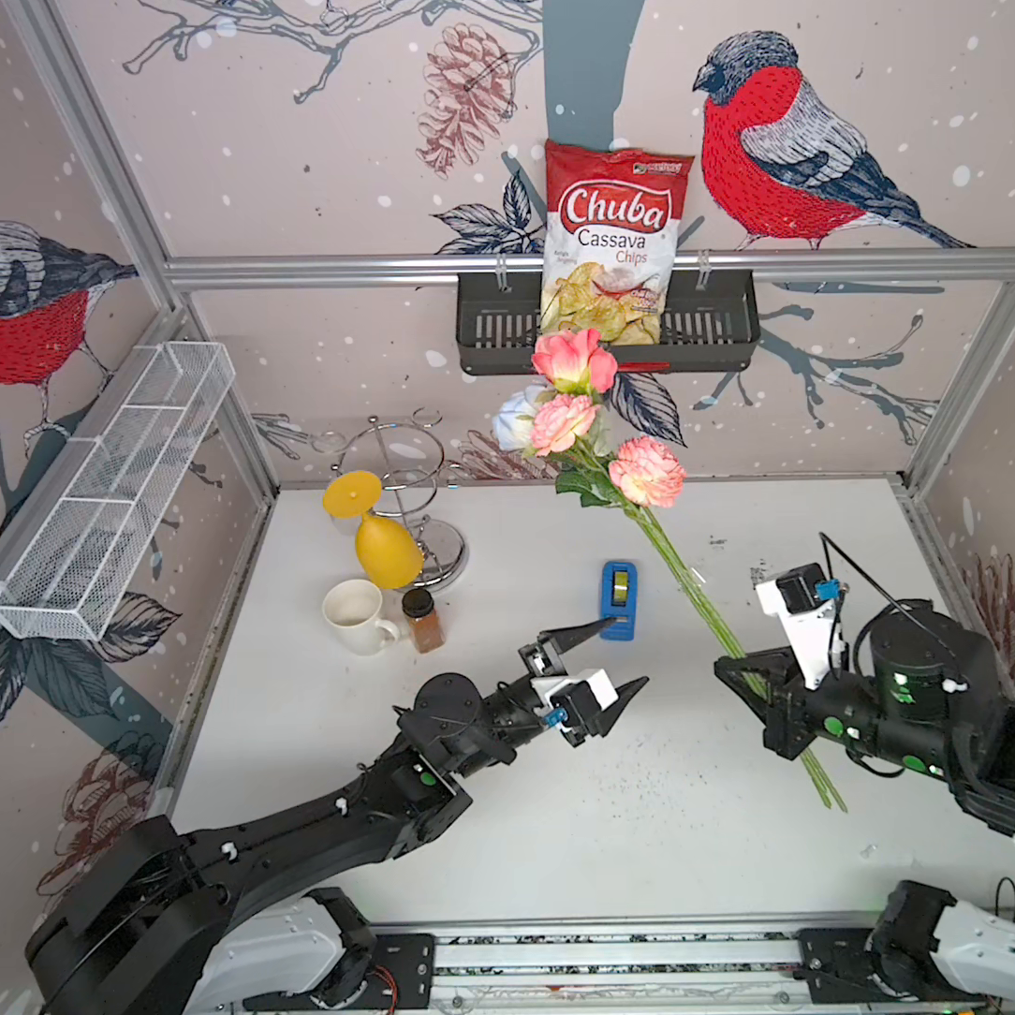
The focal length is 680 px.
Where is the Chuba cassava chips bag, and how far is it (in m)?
(609, 249), 0.857 m
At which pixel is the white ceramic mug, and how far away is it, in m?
(352, 605), 0.989 m
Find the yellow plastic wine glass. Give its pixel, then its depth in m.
(387, 553), 0.921 m
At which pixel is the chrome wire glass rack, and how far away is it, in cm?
(405, 457), 123.4 cm
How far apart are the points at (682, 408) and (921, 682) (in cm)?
80.6
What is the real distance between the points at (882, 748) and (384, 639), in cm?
69.3
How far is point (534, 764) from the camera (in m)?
0.88
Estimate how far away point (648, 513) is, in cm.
65.7
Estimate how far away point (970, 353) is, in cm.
107.0
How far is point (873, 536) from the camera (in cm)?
116.0
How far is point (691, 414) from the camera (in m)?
1.19
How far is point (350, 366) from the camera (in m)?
1.09
